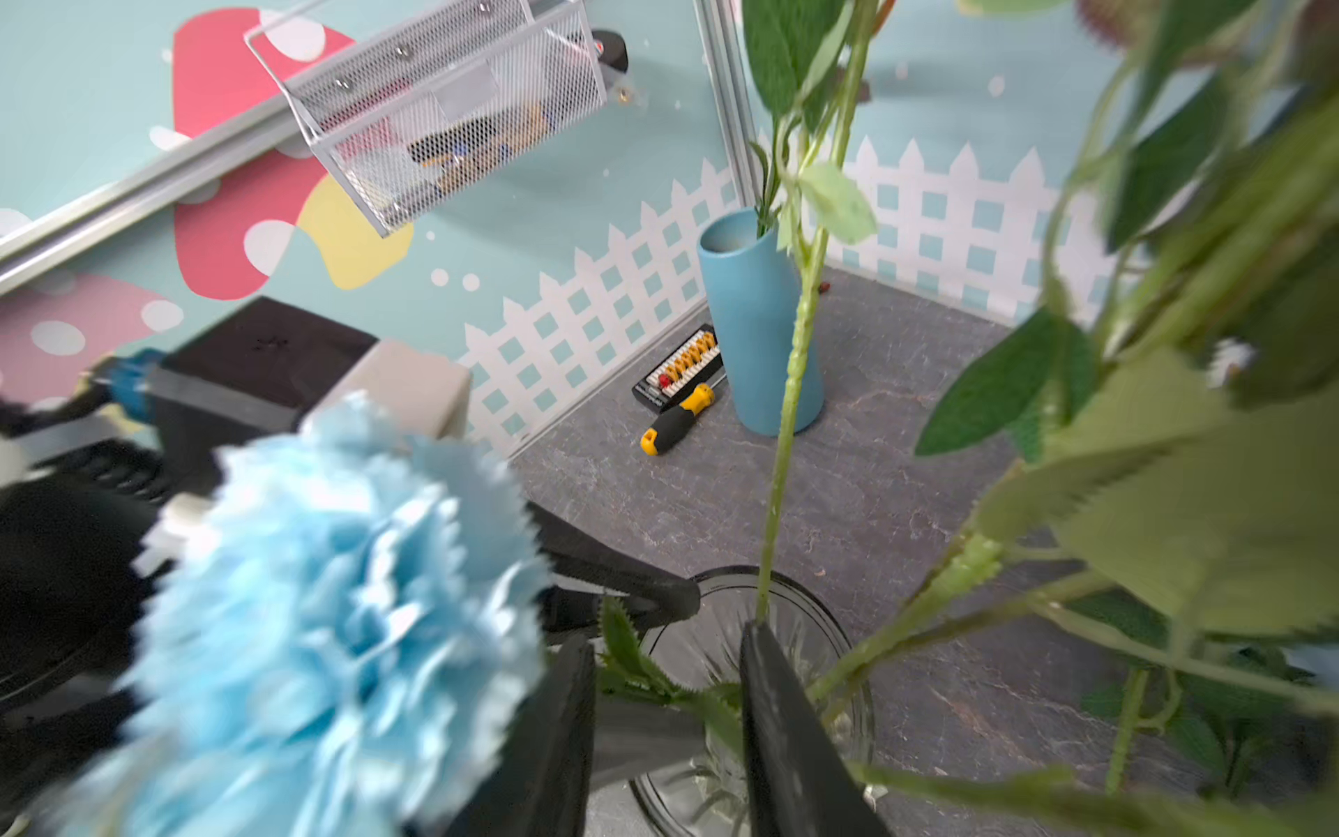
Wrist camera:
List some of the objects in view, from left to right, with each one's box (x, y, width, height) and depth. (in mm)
white mesh basket: [246, 0, 359, 236]; 383 mm
yellow black screwdriver: [640, 369, 85, 87]; 554 mm
blue vase: [697, 208, 127, 229]; 406 mm
green plant stem: [1105, 668, 44, 127]; 277 mm

